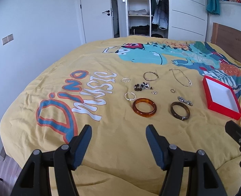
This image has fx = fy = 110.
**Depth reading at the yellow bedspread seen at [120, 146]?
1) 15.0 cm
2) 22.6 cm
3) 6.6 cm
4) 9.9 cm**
2

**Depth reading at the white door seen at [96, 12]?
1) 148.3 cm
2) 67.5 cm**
1

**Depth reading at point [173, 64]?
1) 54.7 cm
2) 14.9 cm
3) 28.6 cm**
1

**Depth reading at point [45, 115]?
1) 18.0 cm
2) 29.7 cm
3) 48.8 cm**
2

